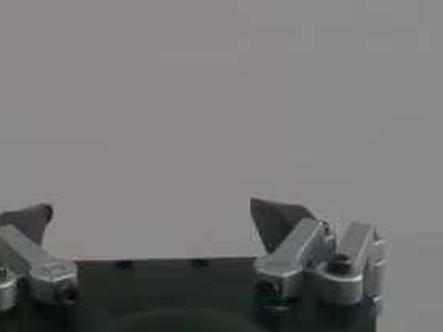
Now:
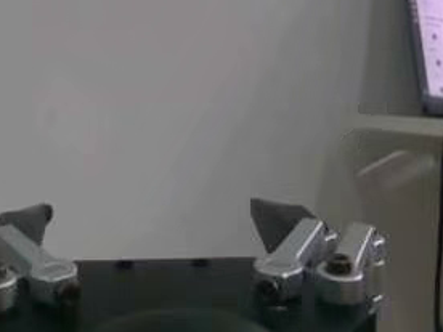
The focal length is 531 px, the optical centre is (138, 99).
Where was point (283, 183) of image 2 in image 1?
out of view
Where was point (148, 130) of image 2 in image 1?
out of view
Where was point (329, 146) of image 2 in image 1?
out of view
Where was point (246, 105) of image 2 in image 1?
out of view
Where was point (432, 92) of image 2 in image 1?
out of view
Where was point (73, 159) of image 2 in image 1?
out of view
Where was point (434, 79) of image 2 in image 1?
out of view
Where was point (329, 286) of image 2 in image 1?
on the gripper
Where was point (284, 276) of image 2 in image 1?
on the gripper
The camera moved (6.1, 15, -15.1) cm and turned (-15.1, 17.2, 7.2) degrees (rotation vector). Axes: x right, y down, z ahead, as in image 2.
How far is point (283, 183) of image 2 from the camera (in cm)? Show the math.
In image 1: out of view, so can't triangulate
Estimated depth ≈ 66.7 cm
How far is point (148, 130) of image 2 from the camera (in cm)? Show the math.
In image 1: out of view, so can't triangulate
Estimated depth ≈ 62.9 cm
